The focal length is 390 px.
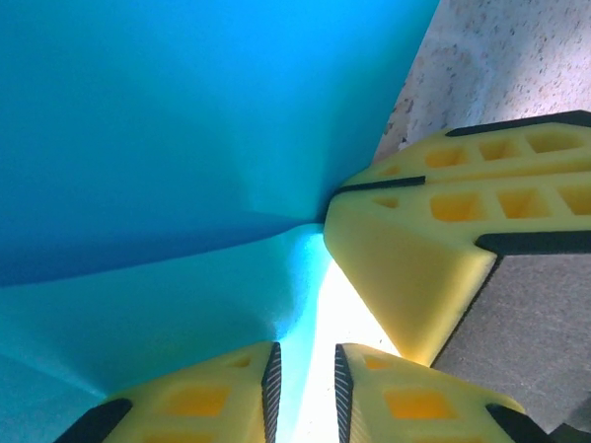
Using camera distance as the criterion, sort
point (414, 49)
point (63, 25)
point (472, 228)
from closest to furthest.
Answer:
point (63, 25) → point (472, 228) → point (414, 49)

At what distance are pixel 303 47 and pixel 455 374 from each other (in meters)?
0.072

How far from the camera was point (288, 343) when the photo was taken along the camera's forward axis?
0.379 ft

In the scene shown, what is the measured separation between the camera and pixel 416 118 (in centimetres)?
10.6

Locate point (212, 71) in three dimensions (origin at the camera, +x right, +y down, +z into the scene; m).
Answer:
(-0.013, -0.023, 0.058)

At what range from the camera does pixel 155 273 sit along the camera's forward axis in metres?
0.068

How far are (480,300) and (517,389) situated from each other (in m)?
0.027

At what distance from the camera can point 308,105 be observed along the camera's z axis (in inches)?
2.95

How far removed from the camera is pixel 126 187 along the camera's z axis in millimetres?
57

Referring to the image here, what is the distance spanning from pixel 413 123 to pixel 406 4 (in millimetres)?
33

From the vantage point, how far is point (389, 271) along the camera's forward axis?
0.263ft

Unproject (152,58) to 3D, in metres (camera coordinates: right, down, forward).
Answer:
(-0.019, -0.022, 0.051)

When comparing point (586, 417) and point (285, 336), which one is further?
point (285, 336)

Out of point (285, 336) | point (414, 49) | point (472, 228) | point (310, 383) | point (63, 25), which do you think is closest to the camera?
point (63, 25)

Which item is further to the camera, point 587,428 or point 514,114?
point 514,114

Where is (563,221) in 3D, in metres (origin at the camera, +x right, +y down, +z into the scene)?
(0.046, 0.000, 0.065)

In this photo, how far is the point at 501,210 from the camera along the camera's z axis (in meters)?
0.071

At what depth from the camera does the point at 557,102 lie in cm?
19.4

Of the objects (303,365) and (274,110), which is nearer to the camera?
(274,110)

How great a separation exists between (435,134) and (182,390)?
0.087 m

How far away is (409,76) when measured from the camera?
9.4cm

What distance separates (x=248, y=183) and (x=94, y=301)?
3.3 cm

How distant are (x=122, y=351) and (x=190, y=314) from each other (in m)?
0.014
